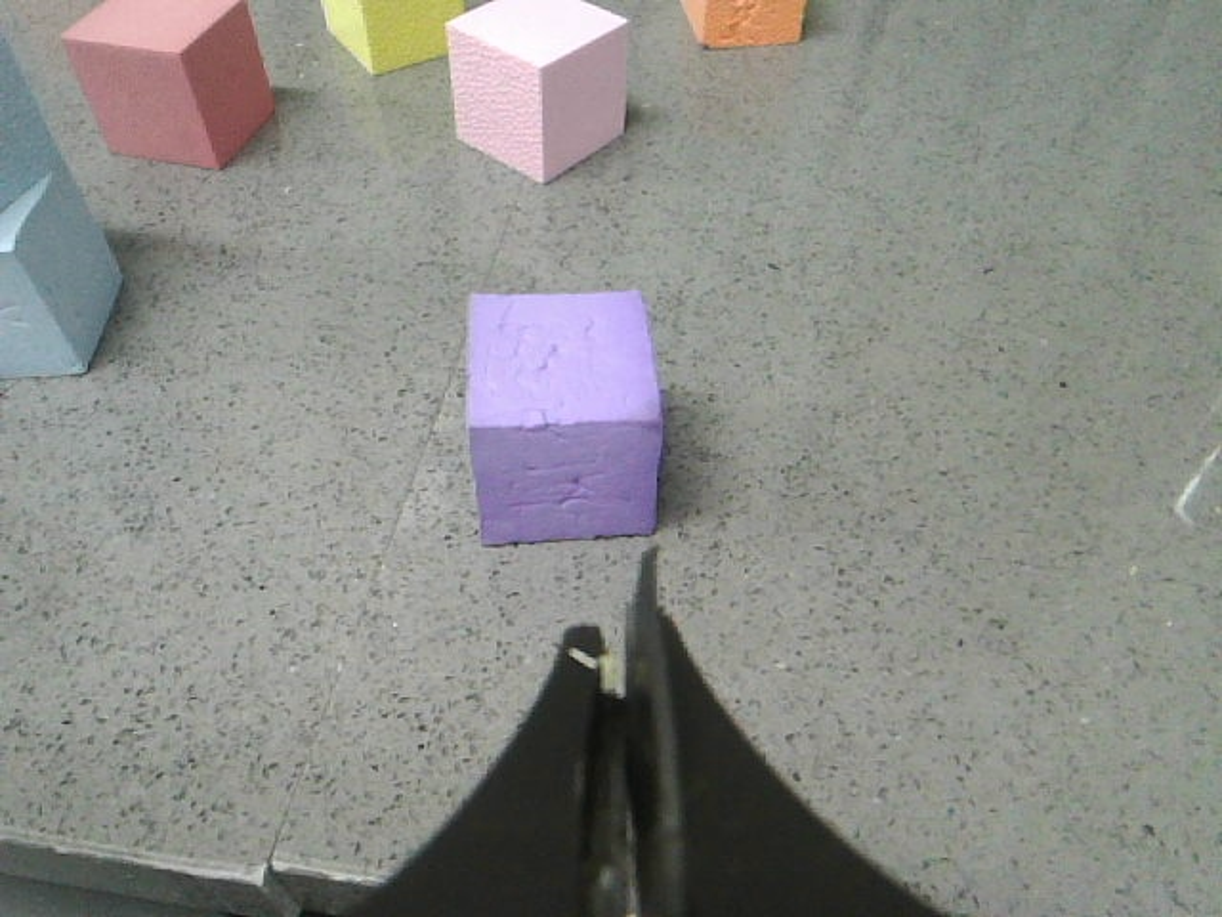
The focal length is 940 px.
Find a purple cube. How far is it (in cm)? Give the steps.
Position in the image: (562, 377)
Opposite edges: (561, 294), (567, 537)
Size in pixels = √((567 - 561)² + (537 - 294)²) = 243 px
Physical size ≈ 8.0 cm
Distance = focal length · physical size / size in pixels = 940 · 8.0 / 243 = 30.9 cm
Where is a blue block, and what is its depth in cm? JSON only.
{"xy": [62, 277], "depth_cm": 35.6}
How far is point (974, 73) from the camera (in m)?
0.536
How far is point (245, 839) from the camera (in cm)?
25.2
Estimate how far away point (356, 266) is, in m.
0.414
